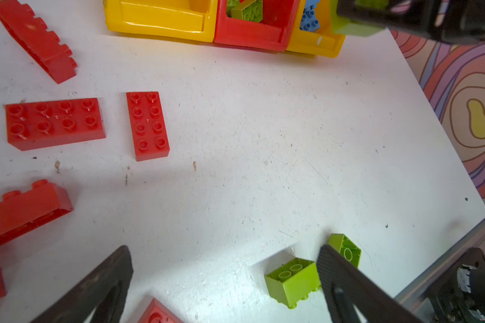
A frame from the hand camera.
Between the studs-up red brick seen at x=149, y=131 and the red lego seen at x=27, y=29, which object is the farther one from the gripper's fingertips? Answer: The red lego
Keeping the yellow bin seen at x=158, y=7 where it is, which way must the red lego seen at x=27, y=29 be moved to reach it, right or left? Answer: Right
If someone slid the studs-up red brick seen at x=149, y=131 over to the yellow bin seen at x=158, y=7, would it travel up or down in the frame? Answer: Up
